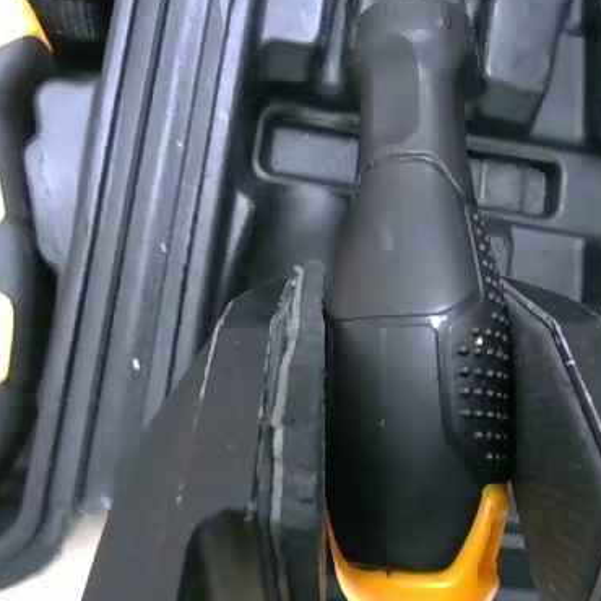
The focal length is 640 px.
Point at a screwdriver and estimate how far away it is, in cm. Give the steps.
Pixel: (405, 194)
Edge pixels: (334, 261), (494, 260)
Apparent size = √((494 − 334)² + (261 − 260)²) = 160 px
Actual size ≈ 2.1 cm
Distance = focal length × actual size / apparent size = 640 × 2.1 / 160 = 8.4 cm
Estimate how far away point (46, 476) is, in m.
0.101
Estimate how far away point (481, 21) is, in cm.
12.8
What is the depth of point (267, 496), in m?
0.056
